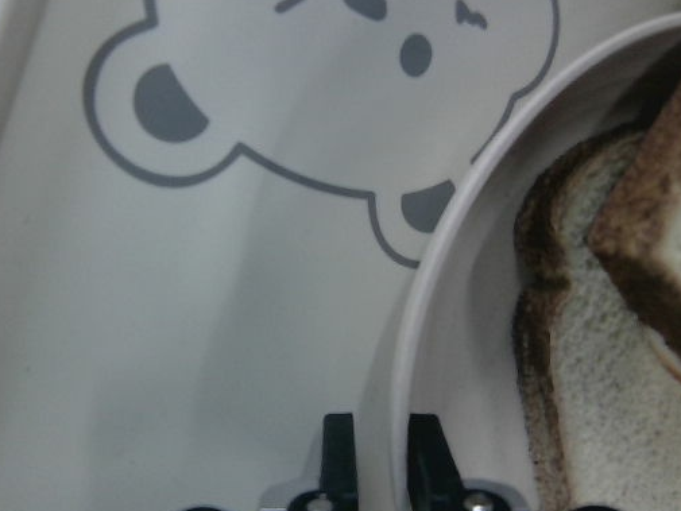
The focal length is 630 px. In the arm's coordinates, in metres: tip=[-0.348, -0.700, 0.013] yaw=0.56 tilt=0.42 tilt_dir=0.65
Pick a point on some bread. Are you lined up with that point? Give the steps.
Bread: at (635, 437)
Where the gripper would land: (381, 455)
Error right in the picture ≈ 0.081 m
Error up in the picture ≈ -0.007 m (measured parallel to the ground, though from here the point appears above the landing spot)
Picture right, in the arm's axes = (cos(yaw), sin(yaw)) = (cos(0.56), sin(0.56)) = (0.847, 0.531)
Picture up, in the arm's axes = (-sin(yaw), cos(yaw)) = (-0.531, 0.847)
Move = error right × picture right + error up × picture up = 0.081 × (0.847, 0.531) + (-0.007) × (-0.531, 0.847) = (0.072, 0.037) m
Target = tip + move = (-0.348, -0.700) + (0.072, 0.037) = (-0.276, -0.663) m
Length of the move = √(0.072² + 0.037²) = 0.081 m
Lined up (within 0.02 m)? 0.081 ≥ 0.02, so no
